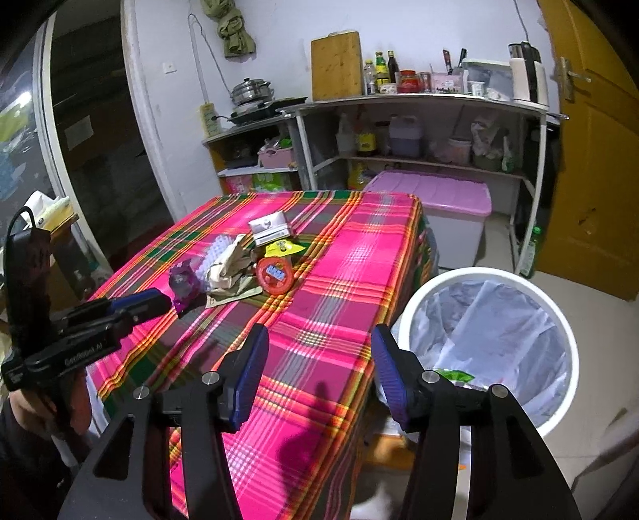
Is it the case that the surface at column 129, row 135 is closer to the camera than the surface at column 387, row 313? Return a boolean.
false
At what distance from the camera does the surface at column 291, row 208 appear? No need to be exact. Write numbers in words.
fifty centimetres
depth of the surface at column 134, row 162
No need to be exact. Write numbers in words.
two hundred twenty-six centimetres
